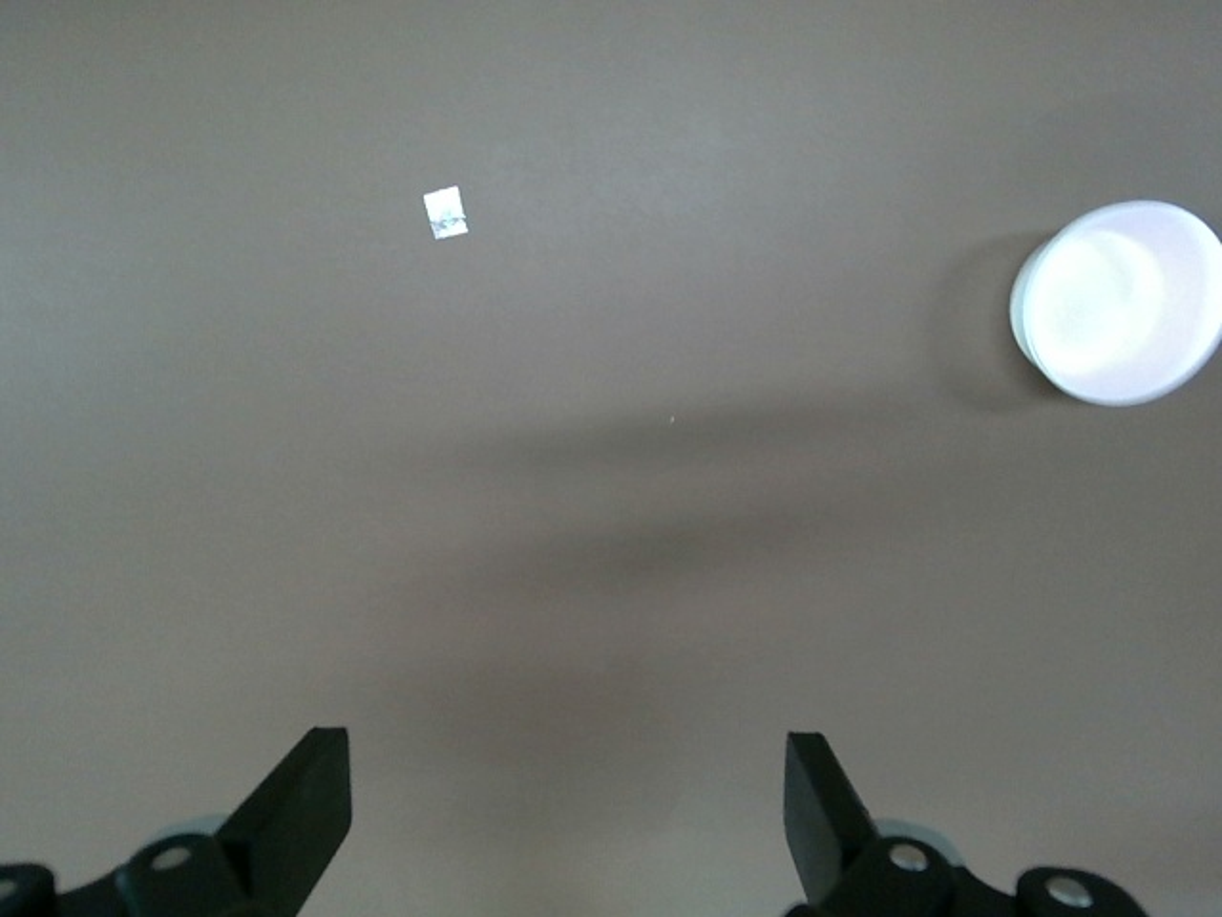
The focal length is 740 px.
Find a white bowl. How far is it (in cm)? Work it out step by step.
Location: (1117, 300)
Edges: (1116, 205), (1116, 404)
Size in the image = 404 - 205 = 199 px
True size: about 12.4 cm
Depth = focal length * true size / size in the image = 740 * 12.4 / 199 = 46.1 cm
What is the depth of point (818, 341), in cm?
50.6
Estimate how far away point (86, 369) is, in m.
0.530
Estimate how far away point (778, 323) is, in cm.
50.5
